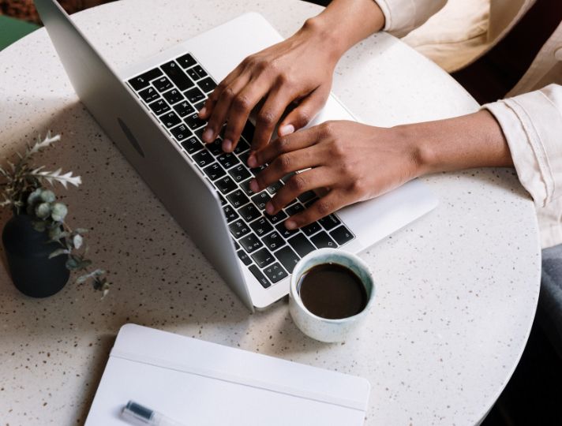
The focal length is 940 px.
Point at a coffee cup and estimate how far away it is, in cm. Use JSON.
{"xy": [330, 294], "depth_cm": 78.8}
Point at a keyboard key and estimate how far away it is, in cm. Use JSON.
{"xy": [144, 79], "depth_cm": 95.9}
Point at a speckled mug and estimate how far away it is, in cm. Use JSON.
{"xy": [319, 322], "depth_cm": 76.4}
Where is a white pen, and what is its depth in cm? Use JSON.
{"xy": [145, 416], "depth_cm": 74.7}
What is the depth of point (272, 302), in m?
0.811
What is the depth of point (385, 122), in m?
0.959
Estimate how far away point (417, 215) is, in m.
0.876
